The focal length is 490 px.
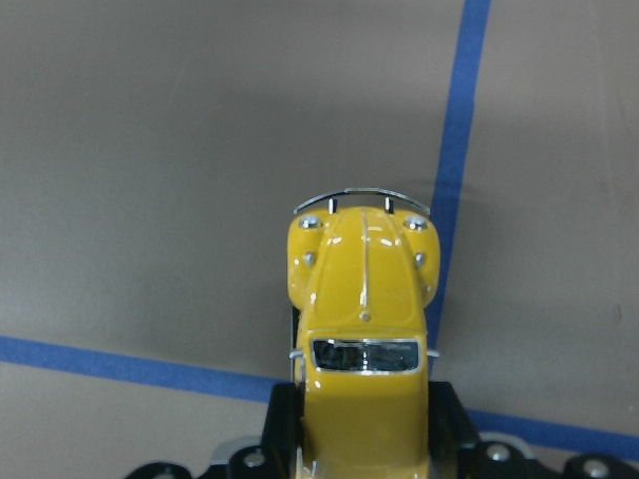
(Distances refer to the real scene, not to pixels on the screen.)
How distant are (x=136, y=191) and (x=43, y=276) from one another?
1.94 inches

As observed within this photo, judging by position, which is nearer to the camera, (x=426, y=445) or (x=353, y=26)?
(x=426, y=445)

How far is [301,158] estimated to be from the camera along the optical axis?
0.188m

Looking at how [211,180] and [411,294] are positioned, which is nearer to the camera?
[411,294]

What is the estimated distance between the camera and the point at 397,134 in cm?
18.8

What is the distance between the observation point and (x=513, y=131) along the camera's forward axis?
187mm

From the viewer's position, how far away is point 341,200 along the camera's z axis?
0.615 ft

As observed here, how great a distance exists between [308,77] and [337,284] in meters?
0.088

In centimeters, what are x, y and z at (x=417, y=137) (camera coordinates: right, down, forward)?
(3.8, -3.9, 18.8)

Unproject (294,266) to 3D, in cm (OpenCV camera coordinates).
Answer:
(-0.8, 0.9, 15.5)

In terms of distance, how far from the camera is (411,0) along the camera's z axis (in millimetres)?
187

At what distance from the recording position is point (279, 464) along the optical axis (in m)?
0.111

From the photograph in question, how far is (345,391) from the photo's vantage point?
13.3cm

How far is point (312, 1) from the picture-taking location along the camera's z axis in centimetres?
18.8

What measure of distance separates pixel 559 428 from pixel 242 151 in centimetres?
16.3

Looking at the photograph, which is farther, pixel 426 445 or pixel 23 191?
pixel 23 191

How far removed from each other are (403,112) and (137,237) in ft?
0.373

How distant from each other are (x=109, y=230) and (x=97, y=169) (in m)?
0.024

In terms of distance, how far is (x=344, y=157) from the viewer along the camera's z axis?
18.8cm

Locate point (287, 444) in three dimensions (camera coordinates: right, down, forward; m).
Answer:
(-0.008, 0.051, 0.121)

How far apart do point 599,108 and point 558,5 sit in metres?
0.043
